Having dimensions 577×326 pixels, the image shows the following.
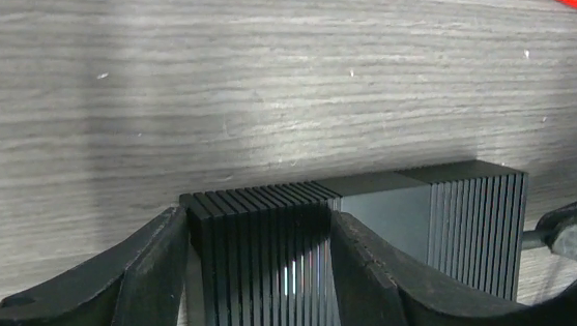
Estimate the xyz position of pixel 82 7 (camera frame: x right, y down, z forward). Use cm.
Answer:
(-6.3, -4.8, 13.3)

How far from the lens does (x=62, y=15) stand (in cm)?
13.1

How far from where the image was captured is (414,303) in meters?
0.071

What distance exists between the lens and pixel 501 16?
20.4cm

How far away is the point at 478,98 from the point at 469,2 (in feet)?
0.138

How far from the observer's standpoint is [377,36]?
179mm

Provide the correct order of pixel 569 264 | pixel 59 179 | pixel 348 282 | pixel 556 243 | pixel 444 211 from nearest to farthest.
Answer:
pixel 348 282 < pixel 59 179 < pixel 444 211 < pixel 556 243 < pixel 569 264

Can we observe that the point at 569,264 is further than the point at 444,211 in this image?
Yes

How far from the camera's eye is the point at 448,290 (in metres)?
0.080

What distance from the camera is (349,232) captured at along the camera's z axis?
0.390 feet

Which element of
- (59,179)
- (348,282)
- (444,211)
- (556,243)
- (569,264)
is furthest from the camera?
(569,264)

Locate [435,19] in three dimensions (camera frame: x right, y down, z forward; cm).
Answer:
(6.1, -6.0, 18.9)

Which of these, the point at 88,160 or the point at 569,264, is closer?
the point at 88,160

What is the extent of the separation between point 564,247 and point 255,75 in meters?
0.153

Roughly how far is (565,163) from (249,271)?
18.7 cm

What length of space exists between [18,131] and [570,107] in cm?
24.8

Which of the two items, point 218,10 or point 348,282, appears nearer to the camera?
point 348,282

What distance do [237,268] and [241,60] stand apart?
7.1 centimetres

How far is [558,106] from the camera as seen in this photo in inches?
9.05

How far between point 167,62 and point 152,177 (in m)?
0.039

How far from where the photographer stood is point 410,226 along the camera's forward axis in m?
0.167

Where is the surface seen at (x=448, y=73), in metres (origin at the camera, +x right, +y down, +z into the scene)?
(0.069, -0.038, 0.197)

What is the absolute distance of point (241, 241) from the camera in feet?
0.457
